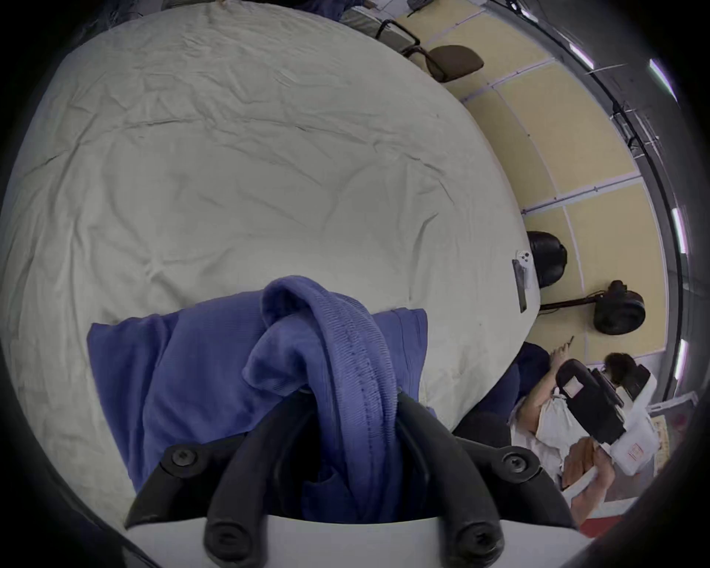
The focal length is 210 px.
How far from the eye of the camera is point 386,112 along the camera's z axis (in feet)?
0.928

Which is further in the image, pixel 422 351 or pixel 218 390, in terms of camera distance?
pixel 422 351

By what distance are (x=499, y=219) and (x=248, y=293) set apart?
65.2 cm

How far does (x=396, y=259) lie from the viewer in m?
0.228

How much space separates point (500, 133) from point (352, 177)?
4.966 ft

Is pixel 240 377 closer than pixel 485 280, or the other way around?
pixel 240 377

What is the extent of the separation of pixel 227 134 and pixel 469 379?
0.444 meters

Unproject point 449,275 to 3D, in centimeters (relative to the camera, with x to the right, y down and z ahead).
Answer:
(13.4, -1.4, 28.2)

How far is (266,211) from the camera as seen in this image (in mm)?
156

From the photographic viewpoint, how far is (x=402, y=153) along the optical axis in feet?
0.908

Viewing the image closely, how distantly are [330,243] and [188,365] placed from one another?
0.149 metres

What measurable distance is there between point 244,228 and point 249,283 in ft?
0.143

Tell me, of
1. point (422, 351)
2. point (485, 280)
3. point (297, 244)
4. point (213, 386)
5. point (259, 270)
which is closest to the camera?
point (213, 386)

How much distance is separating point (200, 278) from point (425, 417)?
0.510ft

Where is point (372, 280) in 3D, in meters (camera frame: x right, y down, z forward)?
(0.016, -0.005, 0.204)

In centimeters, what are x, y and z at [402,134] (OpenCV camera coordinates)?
(8.0, -25.6, 29.1)

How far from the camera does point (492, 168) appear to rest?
2.057 feet

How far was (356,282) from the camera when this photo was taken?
0.637ft

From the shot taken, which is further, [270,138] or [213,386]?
[270,138]

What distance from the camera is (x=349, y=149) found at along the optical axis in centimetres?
21.8

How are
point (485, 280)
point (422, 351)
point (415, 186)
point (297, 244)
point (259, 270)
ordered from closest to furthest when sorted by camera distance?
point (259, 270) → point (297, 244) → point (422, 351) → point (415, 186) → point (485, 280)

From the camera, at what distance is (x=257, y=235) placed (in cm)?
15.0

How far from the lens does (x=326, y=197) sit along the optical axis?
190 mm
